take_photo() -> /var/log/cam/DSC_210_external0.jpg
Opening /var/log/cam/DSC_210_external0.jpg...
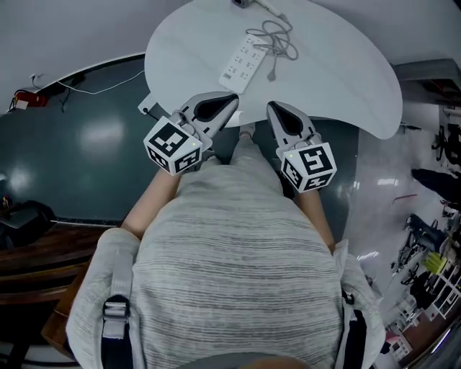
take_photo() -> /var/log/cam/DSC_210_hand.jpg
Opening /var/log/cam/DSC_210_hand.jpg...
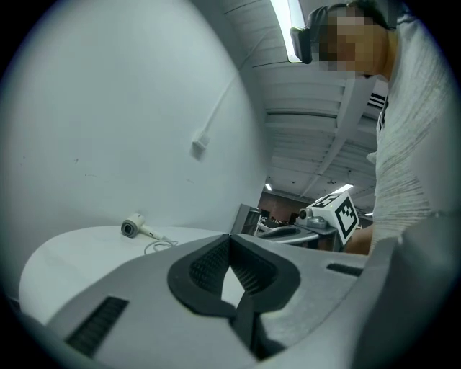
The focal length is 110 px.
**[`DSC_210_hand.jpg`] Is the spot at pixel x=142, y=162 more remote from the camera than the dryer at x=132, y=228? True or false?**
true

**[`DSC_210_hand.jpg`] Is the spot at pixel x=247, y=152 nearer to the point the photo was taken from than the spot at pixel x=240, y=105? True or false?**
false

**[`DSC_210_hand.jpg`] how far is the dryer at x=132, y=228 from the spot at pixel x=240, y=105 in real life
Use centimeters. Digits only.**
122.9

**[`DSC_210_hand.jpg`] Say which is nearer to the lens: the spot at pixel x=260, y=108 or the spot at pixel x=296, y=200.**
spot at pixel x=260, y=108

